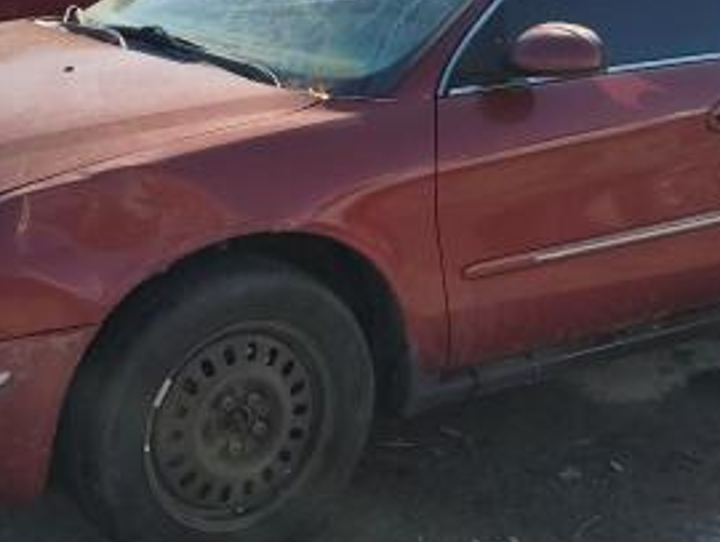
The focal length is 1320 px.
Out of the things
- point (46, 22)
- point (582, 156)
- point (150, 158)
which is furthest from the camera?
point (46, 22)

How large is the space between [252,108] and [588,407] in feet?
5.23

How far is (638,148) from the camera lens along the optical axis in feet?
11.5

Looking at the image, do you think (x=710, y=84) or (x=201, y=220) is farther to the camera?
(x=710, y=84)

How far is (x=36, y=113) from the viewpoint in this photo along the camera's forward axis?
3.04 meters

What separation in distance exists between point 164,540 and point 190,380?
0.37m

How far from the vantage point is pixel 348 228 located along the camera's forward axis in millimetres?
3058

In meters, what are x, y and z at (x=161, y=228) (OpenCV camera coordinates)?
(-0.42, -0.09, 2.82)

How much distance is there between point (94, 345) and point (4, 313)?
0.83 feet

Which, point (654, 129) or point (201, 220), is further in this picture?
point (654, 129)

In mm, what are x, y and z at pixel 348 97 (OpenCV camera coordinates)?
(-28, -416, 3144)

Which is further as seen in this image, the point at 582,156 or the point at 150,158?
the point at 582,156

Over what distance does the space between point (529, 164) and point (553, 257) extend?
274 millimetres

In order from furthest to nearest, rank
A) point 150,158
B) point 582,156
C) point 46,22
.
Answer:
1. point 46,22
2. point 582,156
3. point 150,158

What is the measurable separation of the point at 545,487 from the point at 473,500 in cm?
22

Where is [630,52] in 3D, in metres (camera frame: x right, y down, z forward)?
(0.74, -0.60, 3.56)

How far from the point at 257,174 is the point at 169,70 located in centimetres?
55

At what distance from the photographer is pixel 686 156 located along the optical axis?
3.60 m

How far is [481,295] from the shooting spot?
3.34m

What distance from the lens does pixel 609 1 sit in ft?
11.7

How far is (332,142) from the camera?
3.04m

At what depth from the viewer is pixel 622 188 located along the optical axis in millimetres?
3496

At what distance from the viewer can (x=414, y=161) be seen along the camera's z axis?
3.13m
